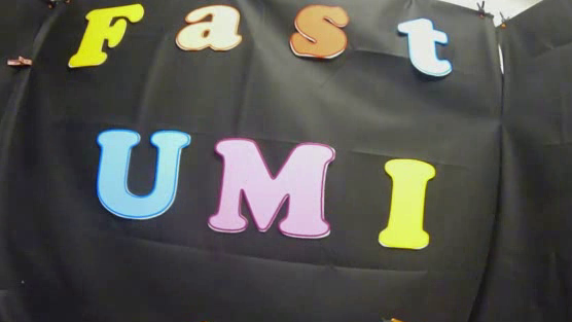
estimated depth of the spot at 282,141 - 980 mm
depth reading for the spot at 185,30 - 1040 mm
depth of the spot at 471,267 - 905 mm
the spot at 202,19 z distance from camera - 1047 mm
